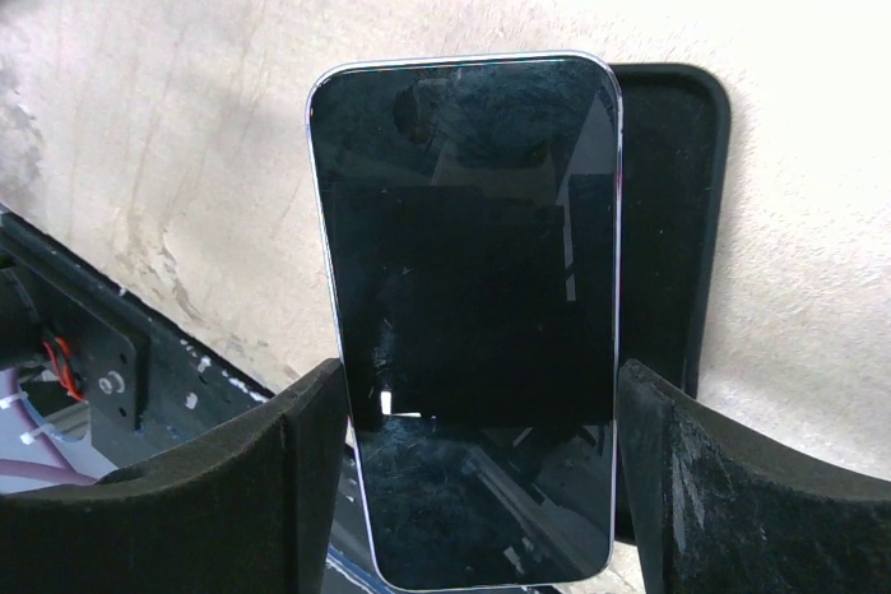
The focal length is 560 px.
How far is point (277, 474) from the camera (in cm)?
9.5
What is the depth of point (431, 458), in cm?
14.9
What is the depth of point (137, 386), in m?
0.303
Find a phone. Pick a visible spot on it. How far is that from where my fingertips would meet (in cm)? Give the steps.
Where the fingertips would meet: at (483, 371), depth ~ 15.0 cm
Phone: at (465, 147), depth ~ 12.5 cm
Forward = object depth - fingertip depth = 12.5 - 15.0 = -2.5 cm
Right of the fingertips ~ -0.4 cm
Down from the fingertips ~ -5.3 cm
Straight-line distance = sqrt(forward**2 + right**2 + down**2) = sqrt((-2.5)**2 + (-0.4)**2 + (-5.3)**2) = 5.9 cm
